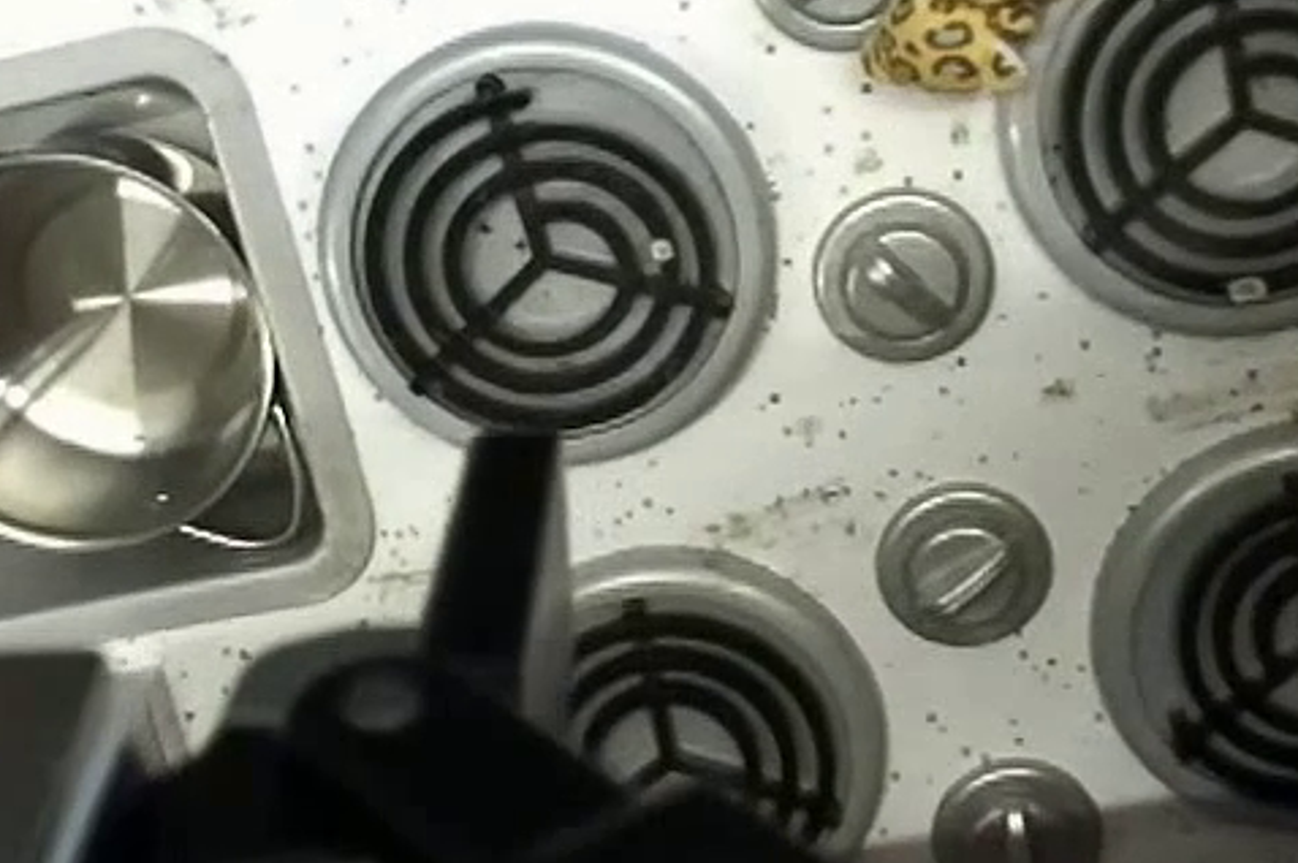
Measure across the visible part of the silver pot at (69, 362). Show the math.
Physical size: about 12.8 cm
Opposite edges: (17, 153), (102, 545)
Apparent size = sqrt((102 - 17)^2 + (545 - 153)^2) = 401 px
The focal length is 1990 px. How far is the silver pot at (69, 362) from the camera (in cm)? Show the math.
Depth = focal length * physical size / apparent size = 1990 * 12.8 / 401 = 63.5 cm
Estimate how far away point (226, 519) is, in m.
0.629
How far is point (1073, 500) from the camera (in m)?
0.586
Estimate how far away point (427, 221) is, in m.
0.575
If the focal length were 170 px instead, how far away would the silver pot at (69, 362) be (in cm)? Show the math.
Depth = focal length * physical size / apparent size = 170 * 12.8 / 401 = 5.4 cm
